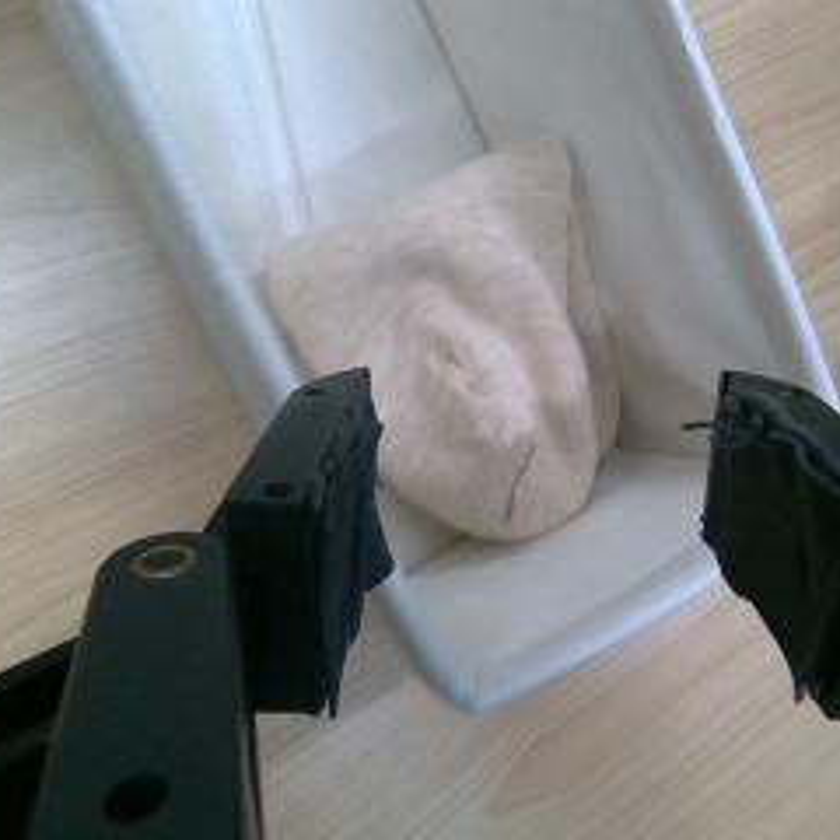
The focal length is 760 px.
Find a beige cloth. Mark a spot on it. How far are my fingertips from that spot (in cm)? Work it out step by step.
Where the fingertips would meet: at (537, 434), depth: about 11.2 cm
Beige cloth: at (435, 292), depth: about 18.9 cm
Ahead = object depth - fingertip depth = 18.9 - 11.2 = 7.7 cm
Right of the fingertips: about -1.8 cm
Down from the fingertips: about -3.4 cm
Straight-line distance = sqrt(ahead^2 + right^2 + down^2) = sqrt(7.7^2 + (-1.8)^2 + (-3.4)^2) = 8.6 cm
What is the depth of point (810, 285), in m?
0.291
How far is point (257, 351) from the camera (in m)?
0.120
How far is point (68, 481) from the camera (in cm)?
20.2
